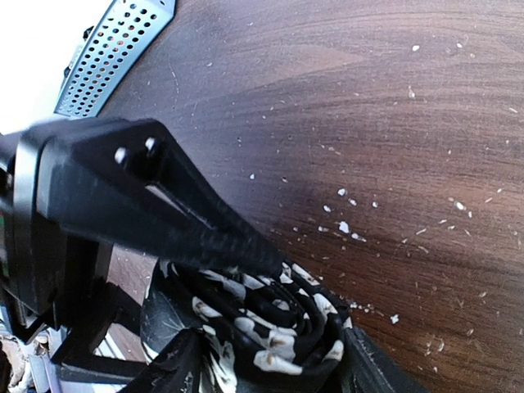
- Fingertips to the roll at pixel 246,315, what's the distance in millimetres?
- 24mm.
